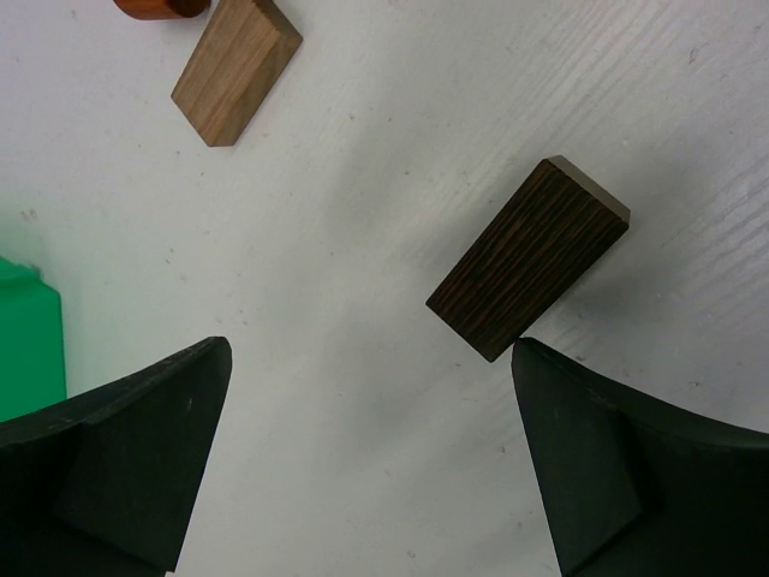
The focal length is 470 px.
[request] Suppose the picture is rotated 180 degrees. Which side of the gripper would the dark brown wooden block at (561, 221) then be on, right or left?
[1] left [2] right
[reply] [1] left
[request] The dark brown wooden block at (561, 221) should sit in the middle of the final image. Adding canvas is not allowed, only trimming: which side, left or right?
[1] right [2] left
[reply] [2] left
